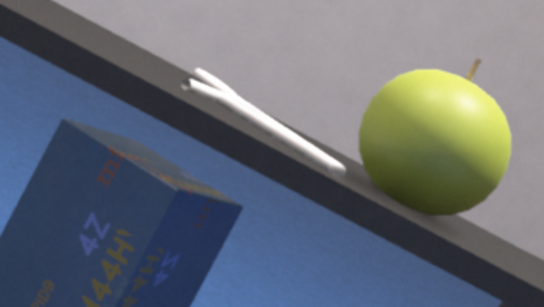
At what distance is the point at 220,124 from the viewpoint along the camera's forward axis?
54.0 centimetres

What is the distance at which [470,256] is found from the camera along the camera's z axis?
0.554 metres

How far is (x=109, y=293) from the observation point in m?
0.610

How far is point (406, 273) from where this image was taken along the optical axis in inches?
116.90

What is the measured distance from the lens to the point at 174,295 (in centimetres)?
64.7

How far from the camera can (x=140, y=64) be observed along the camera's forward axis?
23.80 inches

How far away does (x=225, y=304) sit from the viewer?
1.687 metres

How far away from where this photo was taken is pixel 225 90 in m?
0.665

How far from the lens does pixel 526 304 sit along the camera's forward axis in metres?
0.557
